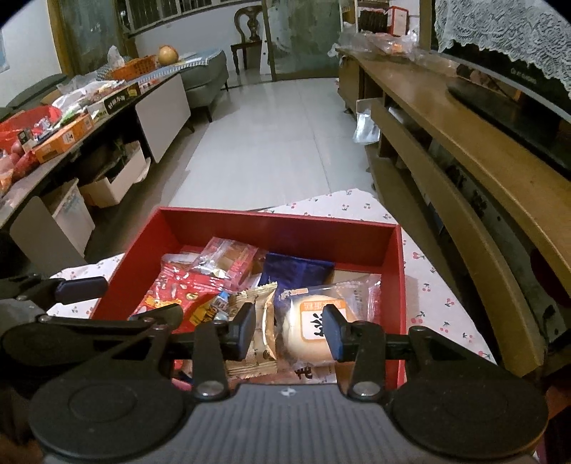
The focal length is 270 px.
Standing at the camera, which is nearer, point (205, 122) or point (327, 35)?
point (205, 122)

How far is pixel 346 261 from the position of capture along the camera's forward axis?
30.4cm

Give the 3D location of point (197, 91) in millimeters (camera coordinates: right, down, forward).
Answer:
(-519, -911, 1284)

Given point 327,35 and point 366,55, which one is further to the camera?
point 327,35

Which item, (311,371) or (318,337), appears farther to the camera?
(311,371)

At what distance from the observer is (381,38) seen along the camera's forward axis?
2.323ft

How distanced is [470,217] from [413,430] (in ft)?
1.119

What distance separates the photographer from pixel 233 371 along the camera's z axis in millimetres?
194

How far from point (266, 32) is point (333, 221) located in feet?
8.320

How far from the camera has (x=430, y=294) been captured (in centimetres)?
27.5

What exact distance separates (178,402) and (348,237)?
248 millimetres

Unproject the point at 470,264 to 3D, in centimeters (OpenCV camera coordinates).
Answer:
(24.2, 2.0, 29.3)

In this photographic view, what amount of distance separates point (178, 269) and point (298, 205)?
0.208 m

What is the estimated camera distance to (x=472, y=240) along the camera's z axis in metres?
0.286

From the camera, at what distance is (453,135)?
0.291 m

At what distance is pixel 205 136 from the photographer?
1.334 metres

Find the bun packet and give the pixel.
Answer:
[317,325]

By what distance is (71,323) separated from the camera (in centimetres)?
9.7
